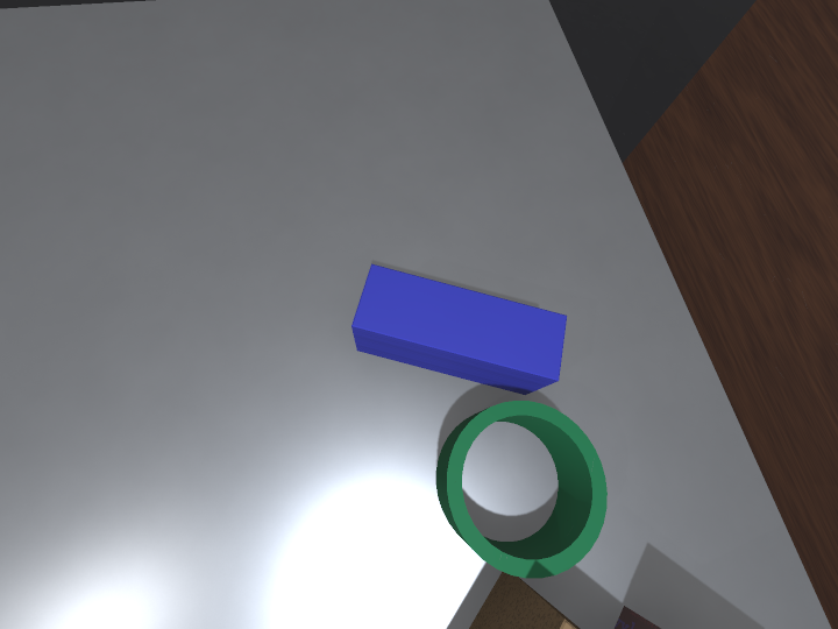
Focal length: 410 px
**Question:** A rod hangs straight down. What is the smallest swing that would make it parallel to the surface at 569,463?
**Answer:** Approx. 0°.

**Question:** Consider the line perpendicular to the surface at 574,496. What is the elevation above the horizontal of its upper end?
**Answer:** Approx. 0°.

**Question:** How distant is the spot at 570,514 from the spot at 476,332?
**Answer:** Approx. 12.6 centimeters.

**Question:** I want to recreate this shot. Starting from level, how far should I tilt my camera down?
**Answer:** Approx. 70°.

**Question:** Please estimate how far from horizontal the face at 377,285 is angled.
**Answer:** Approx. 0°.

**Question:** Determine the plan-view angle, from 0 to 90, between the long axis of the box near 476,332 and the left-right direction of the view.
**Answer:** Approx. 14°.

